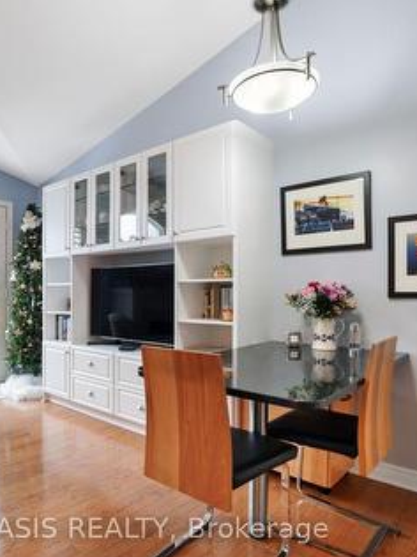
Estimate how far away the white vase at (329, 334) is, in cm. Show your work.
Opposite edges: (327, 318), (327, 351)
Real span ≈ 19.7 cm
Span in pixels = 351 - 318 = 33 px
Focal length ≈ 420 px
Depth = focal length * real span / span in pixels = 420 * 19.7 / 33 = 250.7 cm
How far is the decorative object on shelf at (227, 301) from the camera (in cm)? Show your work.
Opposite edges: (225, 285), (227, 321)
Real span ≈ 25.7 cm
Span in pixels = sqrt((227 - 225)^2 + (321 - 285)^2) = 36 px
Depth = focal length * real span / span in pixels = 420 * 25.7 / 36 = 299.8 cm
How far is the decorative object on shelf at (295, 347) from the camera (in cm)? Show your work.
Opposite edges: (294, 331), (294, 360)
Real span ≈ 18.8 cm
Span in pixels = 360 - 331 = 29 px
Depth = focal length * real span / span in pixels = 420 * 18.8 / 29 = 272.3 cm
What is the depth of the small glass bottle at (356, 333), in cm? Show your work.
Opposite edges: (355, 321), (355, 349)
Real span ≈ 17.3 cm
Span in pixels = 349 - 321 = 28 px
Depth = focal length * real span / span in pixels = 420 * 17.3 / 28 = 259.5 cm
